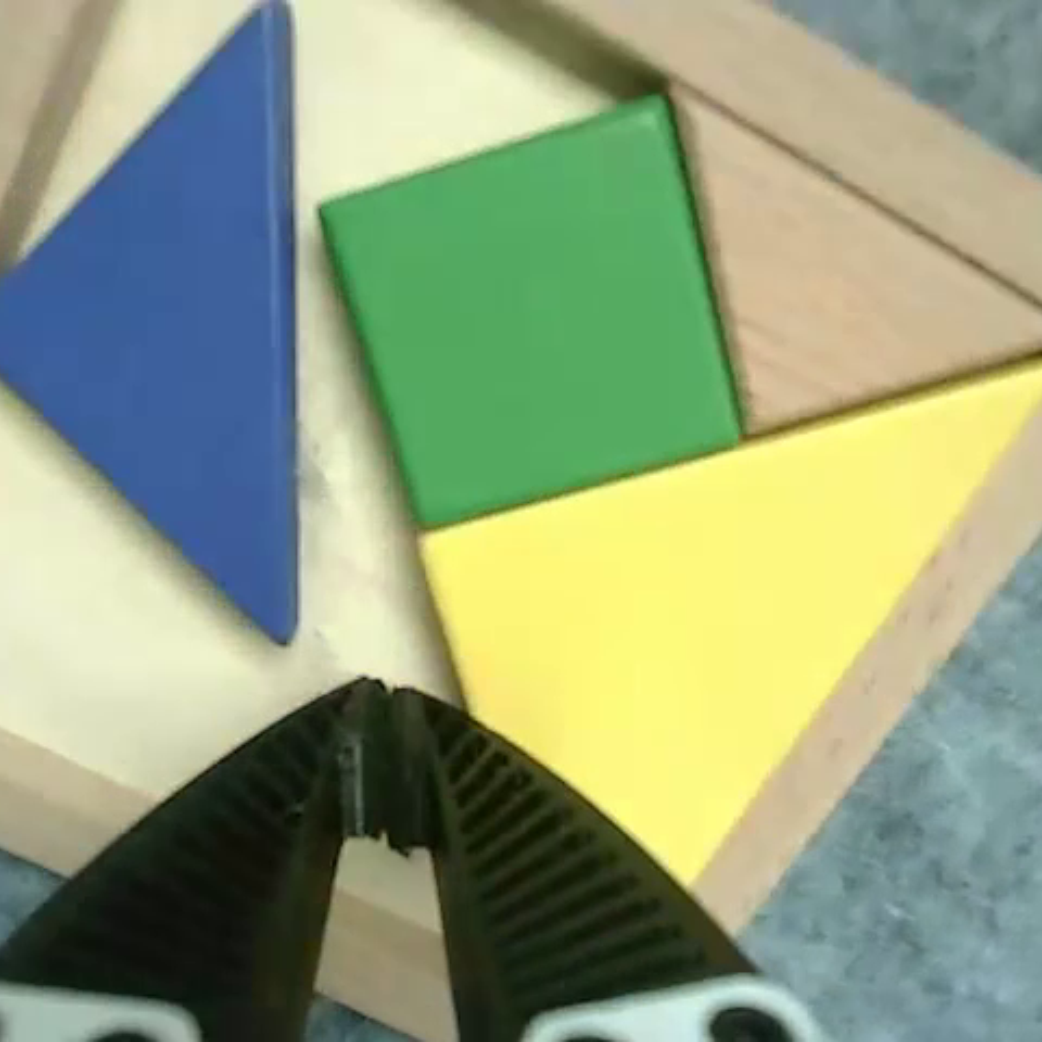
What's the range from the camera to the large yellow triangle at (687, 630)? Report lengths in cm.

~10.7 cm.

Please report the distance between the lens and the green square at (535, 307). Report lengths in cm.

~9.9 cm.

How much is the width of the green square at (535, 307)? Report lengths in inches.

~1.4 in.

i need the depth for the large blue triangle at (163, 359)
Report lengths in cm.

~10.3 cm.

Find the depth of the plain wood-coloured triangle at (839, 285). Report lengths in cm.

~9.9 cm.

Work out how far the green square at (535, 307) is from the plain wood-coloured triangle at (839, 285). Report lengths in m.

~0.031 m.

